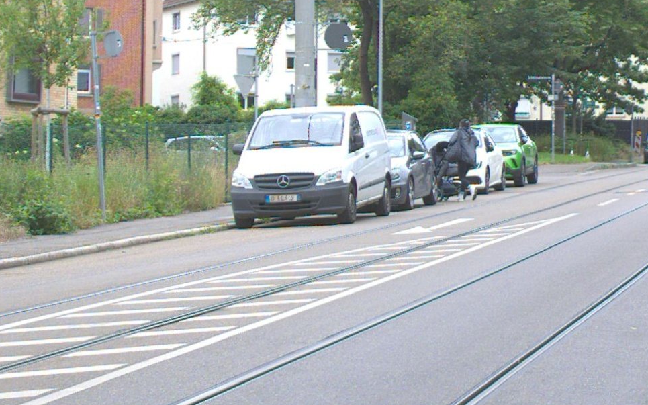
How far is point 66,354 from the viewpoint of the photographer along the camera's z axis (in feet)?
49.4

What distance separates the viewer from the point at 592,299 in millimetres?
19349

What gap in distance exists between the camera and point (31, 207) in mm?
31897

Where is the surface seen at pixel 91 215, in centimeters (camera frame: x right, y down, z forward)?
(-326, 18, 3248)

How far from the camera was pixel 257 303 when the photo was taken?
766 inches

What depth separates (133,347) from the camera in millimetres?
15569

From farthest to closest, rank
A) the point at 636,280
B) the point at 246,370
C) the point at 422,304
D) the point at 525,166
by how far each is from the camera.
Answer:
the point at 525,166 → the point at 636,280 → the point at 422,304 → the point at 246,370

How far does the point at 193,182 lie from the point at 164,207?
2396mm

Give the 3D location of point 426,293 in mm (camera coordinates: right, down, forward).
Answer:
(899, 788, 20090)

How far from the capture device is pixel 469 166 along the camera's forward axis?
45188mm

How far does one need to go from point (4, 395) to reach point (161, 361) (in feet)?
6.25

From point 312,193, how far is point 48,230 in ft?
18.5

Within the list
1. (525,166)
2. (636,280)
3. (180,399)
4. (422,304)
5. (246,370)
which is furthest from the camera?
(525,166)

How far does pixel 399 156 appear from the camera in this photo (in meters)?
37.7

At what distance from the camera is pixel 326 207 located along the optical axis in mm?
35284

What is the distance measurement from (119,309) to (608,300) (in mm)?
4085

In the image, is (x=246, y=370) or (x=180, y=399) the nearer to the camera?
(x=180, y=399)

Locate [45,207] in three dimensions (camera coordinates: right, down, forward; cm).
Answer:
(-384, 7, 3195)

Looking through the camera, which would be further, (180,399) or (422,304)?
(422,304)

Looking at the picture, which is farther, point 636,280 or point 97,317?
point 636,280

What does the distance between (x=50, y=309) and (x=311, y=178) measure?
55.3ft

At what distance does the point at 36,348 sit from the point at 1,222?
47.4ft

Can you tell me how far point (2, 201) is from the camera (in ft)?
101
